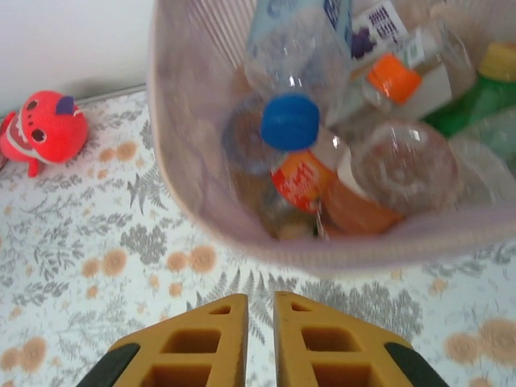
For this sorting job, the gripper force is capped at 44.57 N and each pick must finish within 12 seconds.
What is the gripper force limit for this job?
44.57 N
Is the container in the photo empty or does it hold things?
It holds several bottles.
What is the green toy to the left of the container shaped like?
The toy left of the container is red, not green, and it looks like a small fish or similar sea creature.
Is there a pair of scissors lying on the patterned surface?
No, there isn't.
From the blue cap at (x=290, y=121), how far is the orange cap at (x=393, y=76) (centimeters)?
7.8 cm.
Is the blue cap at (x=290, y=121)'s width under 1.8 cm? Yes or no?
No.
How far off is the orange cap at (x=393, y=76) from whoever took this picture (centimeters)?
19.0 cm.
